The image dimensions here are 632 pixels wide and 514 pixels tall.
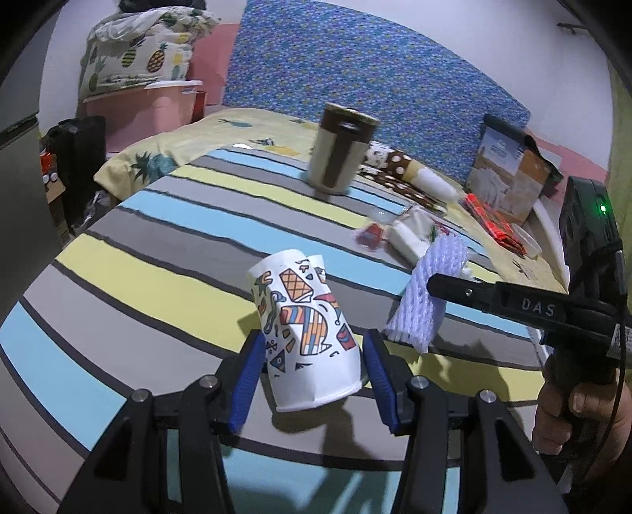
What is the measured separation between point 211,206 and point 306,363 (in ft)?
0.71

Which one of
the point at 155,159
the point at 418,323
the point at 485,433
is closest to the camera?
the point at 485,433

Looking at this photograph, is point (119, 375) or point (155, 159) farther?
point (155, 159)

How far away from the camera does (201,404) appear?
6.2cm

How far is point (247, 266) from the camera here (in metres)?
0.20

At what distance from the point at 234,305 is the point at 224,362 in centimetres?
8.3

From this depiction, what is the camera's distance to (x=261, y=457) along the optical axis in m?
0.10

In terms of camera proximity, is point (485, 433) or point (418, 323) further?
point (418, 323)

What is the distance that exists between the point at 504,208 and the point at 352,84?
1.09 m

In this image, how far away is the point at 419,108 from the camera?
3.566 feet

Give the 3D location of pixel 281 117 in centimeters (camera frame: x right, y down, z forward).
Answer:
(-16.6, -82.6, 110.5)

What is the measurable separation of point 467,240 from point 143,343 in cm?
52.3

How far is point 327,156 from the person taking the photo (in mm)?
297

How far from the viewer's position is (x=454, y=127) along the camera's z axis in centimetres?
111.7

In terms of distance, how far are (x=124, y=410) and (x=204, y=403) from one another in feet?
0.10

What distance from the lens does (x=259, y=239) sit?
23.0cm

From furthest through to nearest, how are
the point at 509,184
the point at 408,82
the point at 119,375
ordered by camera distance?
the point at 408,82 > the point at 509,184 > the point at 119,375

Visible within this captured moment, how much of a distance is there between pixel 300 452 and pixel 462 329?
205mm

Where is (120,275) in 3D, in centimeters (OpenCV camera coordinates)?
(-15.1, 0.2, 14.8)

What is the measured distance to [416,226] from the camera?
263 millimetres

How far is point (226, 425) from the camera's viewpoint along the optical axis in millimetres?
60

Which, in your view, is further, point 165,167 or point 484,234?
point 484,234

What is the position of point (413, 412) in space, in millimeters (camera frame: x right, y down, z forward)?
(32, 45, 64)
